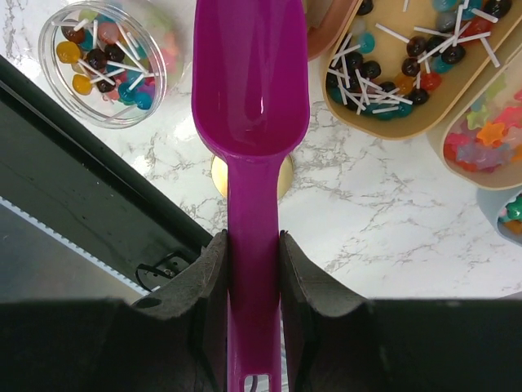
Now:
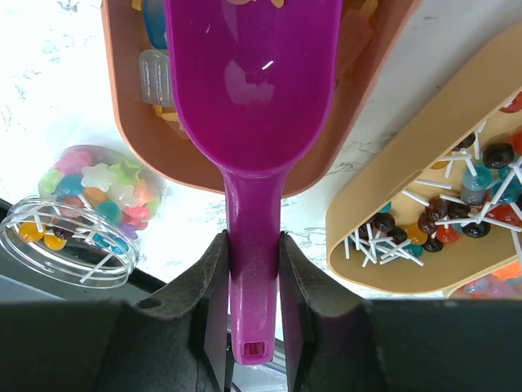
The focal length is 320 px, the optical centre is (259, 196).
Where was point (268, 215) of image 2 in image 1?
moved
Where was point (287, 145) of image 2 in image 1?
moved
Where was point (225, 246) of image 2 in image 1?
on the gripper
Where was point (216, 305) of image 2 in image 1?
on the gripper
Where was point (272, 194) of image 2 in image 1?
moved
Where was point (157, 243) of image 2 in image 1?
[170, 135]
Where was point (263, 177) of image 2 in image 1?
moved
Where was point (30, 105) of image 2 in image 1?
out of view
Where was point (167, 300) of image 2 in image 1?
on the gripper
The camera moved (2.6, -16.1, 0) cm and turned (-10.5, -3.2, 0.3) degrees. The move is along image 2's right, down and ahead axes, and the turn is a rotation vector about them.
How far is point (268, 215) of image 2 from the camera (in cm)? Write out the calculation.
In image 1: it moved, so can't triangulate
Depth by eye ≈ 12.7 cm
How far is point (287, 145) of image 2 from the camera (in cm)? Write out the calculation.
In image 1: it moved, so can't triangulate
Depth by eye ≈ 11.7 cm
